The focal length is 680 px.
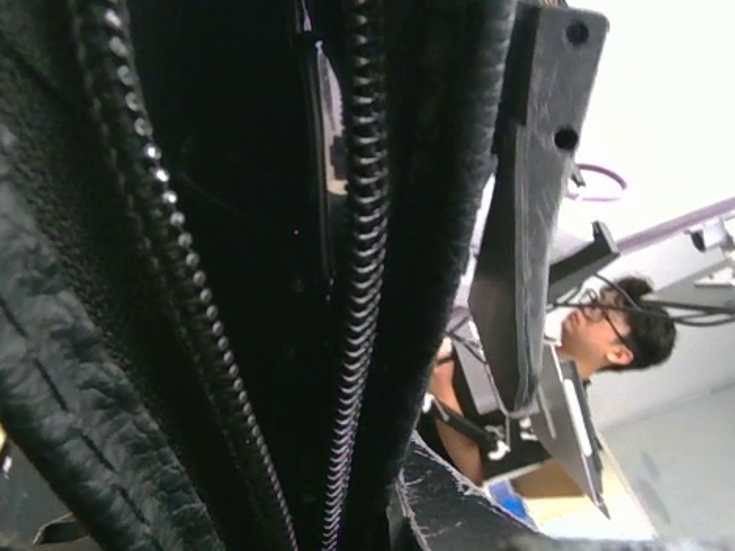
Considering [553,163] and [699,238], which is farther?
[699,238]

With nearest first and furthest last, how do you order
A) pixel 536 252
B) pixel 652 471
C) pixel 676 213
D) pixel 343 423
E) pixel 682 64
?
pixel 343 423 → pixel 536 252 → pixel 682 64 → pixel 676 213 → pixel 652 471

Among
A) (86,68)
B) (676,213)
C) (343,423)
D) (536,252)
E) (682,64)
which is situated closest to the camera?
(86,68)

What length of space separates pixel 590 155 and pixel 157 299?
79.1cm

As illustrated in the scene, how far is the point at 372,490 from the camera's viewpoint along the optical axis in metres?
0.07

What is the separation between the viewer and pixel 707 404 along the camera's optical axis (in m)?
3.23

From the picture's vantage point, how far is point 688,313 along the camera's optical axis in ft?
2.57

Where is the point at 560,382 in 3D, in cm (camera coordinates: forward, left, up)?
(75.0, -21.4, -12.0)

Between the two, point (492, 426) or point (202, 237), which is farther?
point (492, 426)

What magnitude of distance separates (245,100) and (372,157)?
0.86 inches

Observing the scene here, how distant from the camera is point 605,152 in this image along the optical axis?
2.587 feet

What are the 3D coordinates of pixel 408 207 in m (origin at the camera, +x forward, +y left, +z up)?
(0.065, -0.004, 0.007)

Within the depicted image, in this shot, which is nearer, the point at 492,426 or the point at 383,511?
the point at 383,511

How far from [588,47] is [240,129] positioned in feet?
0.52

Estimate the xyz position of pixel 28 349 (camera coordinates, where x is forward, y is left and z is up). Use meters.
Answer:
(0.048, 0.025, -0.005)

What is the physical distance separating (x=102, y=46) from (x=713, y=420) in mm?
3582

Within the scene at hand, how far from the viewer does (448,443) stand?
5.277 ft

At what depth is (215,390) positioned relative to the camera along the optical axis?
65 mm

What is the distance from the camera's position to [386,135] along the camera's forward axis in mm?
64

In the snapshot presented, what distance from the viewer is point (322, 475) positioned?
77 mm

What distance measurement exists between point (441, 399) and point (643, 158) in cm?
87.6

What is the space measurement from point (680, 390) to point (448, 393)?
2.19 m

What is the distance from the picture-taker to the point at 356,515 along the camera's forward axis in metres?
0.08
